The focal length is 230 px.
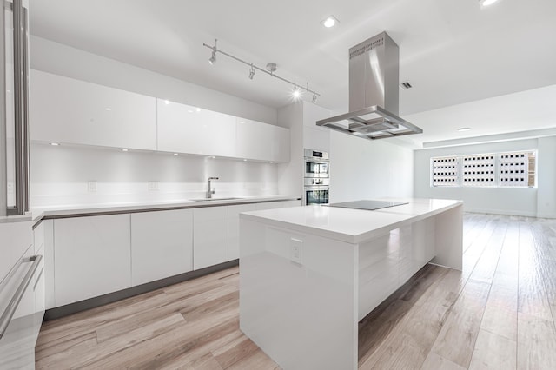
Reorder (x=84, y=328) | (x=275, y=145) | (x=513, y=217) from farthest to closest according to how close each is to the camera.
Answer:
(x=513, y=217) > (x=275, y=145) > (x=84, y=328)

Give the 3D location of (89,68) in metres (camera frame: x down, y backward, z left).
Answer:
(-1.23, -2.37, 1.99)

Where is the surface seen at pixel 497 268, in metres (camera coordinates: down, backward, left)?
(1.03, -2.79, -2.71)

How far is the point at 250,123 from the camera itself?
11.1 feet

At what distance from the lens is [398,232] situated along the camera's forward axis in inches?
72.3

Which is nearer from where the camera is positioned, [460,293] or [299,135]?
[460,293]

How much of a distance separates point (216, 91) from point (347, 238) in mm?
3115

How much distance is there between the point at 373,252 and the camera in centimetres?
150

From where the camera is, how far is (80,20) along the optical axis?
74.9 inches

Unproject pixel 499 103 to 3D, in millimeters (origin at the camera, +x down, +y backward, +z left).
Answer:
(-1467, -4078, -4010)

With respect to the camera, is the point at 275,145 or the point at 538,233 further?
the point at 538,233

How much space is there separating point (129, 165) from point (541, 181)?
10166 millimetres

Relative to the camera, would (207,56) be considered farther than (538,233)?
No

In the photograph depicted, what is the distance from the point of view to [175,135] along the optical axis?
264cm

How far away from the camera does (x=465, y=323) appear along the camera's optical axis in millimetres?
1710

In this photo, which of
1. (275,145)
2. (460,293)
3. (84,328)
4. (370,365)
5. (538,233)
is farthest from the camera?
(538,233)

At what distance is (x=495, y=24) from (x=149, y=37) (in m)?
3.08

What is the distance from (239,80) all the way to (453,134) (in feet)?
22.8

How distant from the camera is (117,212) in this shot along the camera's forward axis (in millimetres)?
2072

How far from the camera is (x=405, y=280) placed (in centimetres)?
206

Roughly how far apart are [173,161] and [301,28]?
212 centimetres

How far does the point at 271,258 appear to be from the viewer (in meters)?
1.41

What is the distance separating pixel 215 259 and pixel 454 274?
282 centimetres
